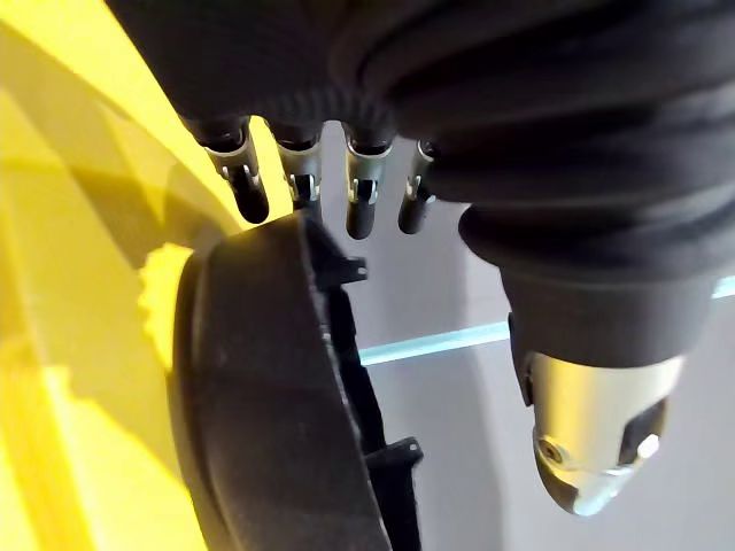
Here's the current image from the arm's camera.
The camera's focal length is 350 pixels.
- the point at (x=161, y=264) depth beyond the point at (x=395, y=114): 56 mm
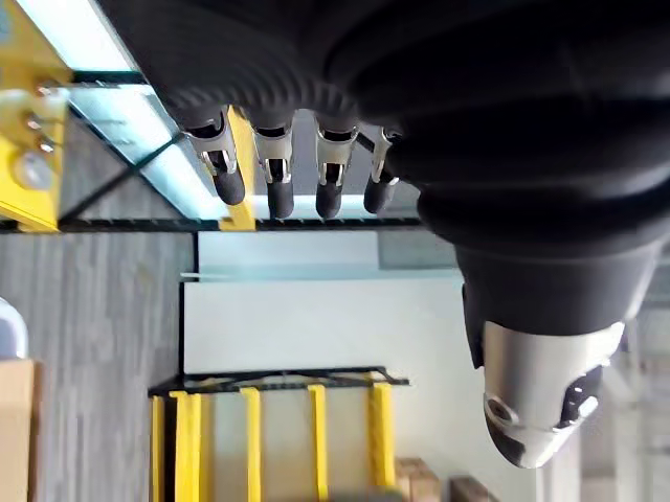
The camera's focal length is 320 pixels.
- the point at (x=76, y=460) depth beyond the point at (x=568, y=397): 1047 mm
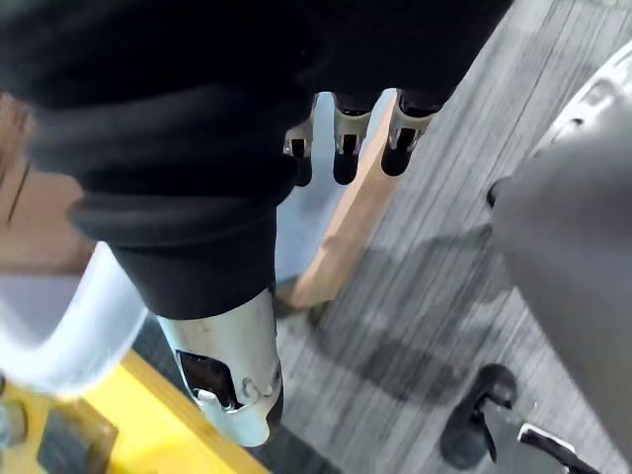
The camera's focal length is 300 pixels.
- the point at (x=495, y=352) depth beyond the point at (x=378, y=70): 437 mm
